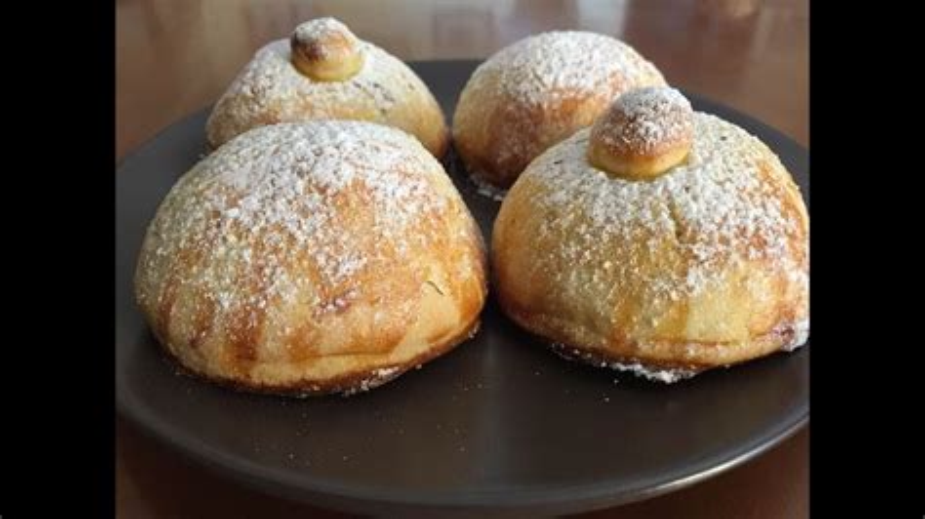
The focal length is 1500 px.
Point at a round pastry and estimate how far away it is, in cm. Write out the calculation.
Location: (311, 262)
Edge pixels: (135, 278), (482, 242)
Size in pixels = sqrt((482 - 135)^2 + (278 - 242)^2) = 349 px
Physical size ≈ 10.4 cm
Distance = focal length * physical size / size in pixels = 1500 * 10.4 / 349 = 44.7 cm
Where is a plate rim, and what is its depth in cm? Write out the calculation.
Location: (455, 498)
Edge pixels: (121, 416), (806, 399)
Size in pixels = sqrt((806 - 121)^2 + (416 - 399)^2) = 685 px
Physical size ≈ 18.7 cm
Distance = focal length * physical size / size in pixels = 1500 * 18.7 / 685 = 40.9 cm
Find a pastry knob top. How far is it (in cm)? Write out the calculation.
Location: (643, 133)
Edge pixels: (592, 162), (689, 106)
Size in pixels = sqrt((689 - 592)^2 + (162 - 106)^2) = 112 px
Physical size ≈ 3.4 cm
Distance = focal length * physical size / size in pixels = 1500 * 3.4 / 112 = 45.5 cm
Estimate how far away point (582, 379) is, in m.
0.450
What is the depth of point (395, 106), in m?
0.548
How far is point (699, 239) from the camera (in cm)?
44.2
